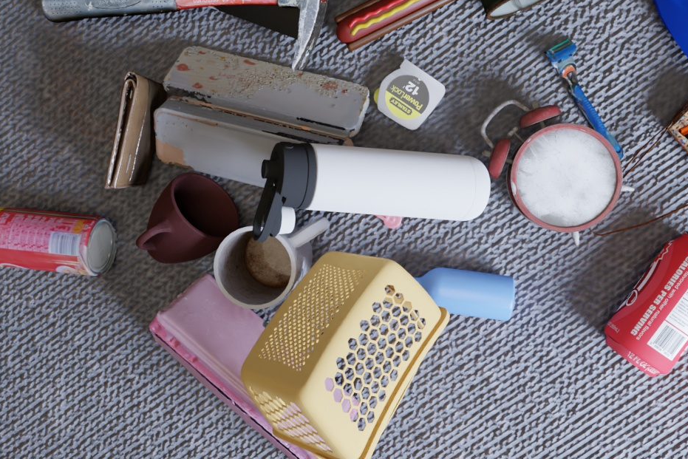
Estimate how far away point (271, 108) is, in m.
0.696
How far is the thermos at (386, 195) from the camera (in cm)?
67.9
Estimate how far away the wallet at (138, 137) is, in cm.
72.4
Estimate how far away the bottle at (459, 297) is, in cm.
72.8
